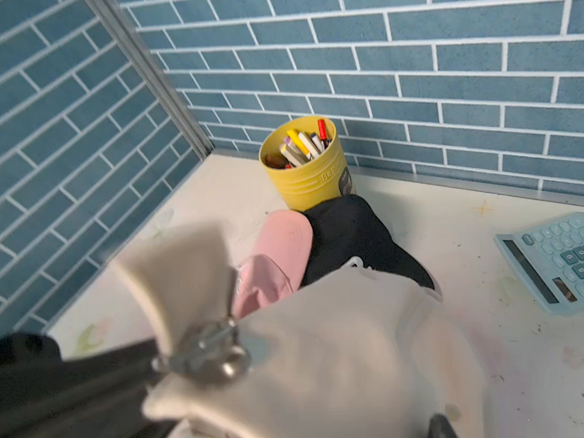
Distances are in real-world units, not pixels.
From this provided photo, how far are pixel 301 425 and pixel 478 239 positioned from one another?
0.483 meters

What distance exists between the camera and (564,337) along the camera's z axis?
352 millimetres

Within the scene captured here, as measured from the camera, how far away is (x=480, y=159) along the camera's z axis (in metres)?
0.533

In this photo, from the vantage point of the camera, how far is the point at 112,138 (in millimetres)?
840

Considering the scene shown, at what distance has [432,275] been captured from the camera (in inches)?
18.63

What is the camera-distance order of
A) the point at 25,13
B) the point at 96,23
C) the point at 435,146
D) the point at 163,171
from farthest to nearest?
the point at 163,171 → the point at 96,23 → the point at 25,13 → the point at 435,146

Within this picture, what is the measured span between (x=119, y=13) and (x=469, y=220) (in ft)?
2.497

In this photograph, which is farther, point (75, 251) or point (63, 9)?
point (75, 251)

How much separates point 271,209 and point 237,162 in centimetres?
20.5

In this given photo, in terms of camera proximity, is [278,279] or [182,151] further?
[182,151]

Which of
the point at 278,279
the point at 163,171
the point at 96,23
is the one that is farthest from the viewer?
the point at 163,171

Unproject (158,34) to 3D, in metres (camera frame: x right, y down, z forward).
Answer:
(-0.249, -0.337, 0.779)

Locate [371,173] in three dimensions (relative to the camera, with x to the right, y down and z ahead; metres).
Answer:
(0.160, -0.083, 0.675)

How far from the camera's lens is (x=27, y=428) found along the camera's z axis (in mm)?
97

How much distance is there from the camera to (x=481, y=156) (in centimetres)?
52.7

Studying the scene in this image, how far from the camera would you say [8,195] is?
0.736m

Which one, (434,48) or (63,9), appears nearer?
(434,48)

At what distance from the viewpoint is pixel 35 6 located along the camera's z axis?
72.4 centimetres

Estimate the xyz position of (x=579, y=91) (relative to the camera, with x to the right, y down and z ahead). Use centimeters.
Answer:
(36.0, -15.1, 38.0)

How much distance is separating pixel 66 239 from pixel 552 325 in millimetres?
865

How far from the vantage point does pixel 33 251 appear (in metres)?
0.776

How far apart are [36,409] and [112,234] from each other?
831mm

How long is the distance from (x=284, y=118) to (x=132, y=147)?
0.353 m
